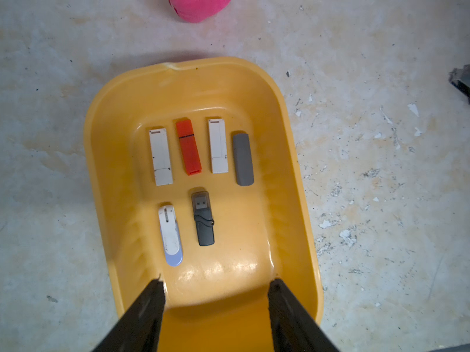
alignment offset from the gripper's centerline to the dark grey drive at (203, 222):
Left 1.8 centimeters, then down 4.8 centimeters
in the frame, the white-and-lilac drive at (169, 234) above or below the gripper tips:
Above
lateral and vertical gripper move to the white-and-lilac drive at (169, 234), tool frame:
Left 5.3 centimeters, then down 5.5 centimeters
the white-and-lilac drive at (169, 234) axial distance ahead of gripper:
9.6 centimeters
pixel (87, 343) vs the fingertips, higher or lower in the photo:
Lower
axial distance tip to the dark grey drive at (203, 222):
10.5 centimeters
